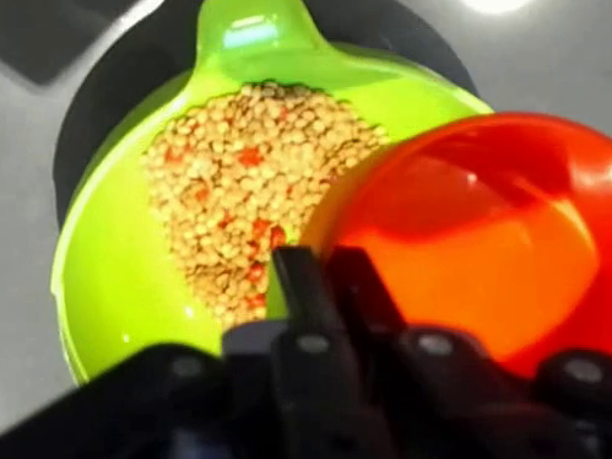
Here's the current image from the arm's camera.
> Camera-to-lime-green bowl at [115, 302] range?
372 millimeters.
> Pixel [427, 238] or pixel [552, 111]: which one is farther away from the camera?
Pixel [552, 111].
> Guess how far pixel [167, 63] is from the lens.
375 millimeters.
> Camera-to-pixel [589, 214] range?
206 millimeters.
